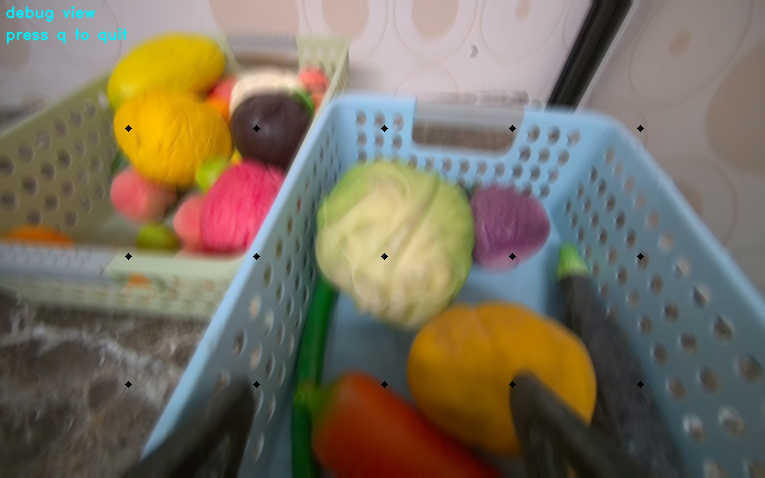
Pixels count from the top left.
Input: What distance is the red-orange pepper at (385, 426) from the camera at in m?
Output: 0.114 meters
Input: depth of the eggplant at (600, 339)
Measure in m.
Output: 0.151 meters
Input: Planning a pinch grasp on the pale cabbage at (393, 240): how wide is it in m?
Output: 0.091 meters
